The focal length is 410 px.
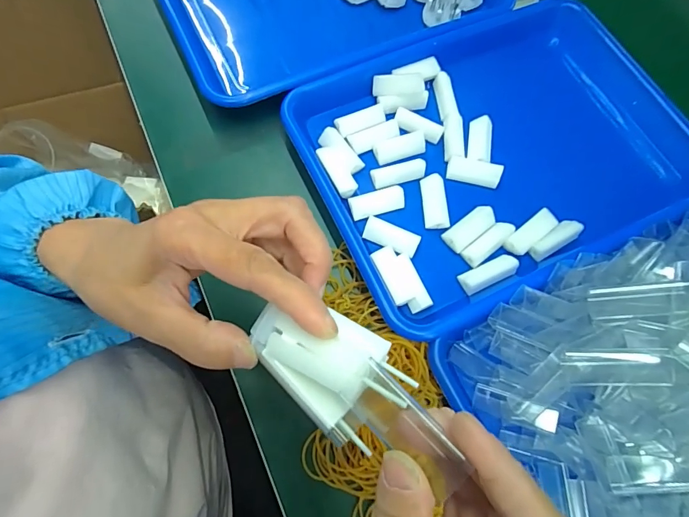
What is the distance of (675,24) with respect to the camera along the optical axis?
111.7cm

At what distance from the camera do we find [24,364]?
8.18 inches

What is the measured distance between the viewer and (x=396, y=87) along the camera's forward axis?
0.370m

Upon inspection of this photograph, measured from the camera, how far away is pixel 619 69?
0.395 meters

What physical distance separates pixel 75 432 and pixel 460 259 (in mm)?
286

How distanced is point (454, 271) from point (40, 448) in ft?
0.954

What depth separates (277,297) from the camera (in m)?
0.167

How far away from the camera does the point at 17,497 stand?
18.6 centimetres

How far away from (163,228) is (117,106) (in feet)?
2.080

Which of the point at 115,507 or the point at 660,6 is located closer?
the point at 115,507

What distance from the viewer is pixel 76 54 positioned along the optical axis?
0.589 m

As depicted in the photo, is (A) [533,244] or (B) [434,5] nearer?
(A) [533,244]

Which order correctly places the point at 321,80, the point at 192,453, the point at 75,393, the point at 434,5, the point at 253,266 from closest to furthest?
the point at 253,266 → the point at 75,393 → the point at 192,453 → the point at 321,80 → the point at 434,5

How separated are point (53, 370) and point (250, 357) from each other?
0.121 meters

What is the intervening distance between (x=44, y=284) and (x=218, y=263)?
0.149m

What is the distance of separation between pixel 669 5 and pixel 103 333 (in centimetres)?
151.3

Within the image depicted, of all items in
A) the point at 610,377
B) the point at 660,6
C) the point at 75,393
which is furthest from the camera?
the point at 660,6

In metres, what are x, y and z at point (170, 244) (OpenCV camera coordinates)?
(-0.075, -0.006, 0.175)

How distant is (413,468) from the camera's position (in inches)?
5.55

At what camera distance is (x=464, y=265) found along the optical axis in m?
0.336

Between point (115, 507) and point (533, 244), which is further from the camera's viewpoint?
point (533, 244)

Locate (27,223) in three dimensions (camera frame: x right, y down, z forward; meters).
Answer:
(-0.180, -0.020, 0.230)

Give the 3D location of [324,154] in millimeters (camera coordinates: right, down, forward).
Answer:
(-17, -89, 349)
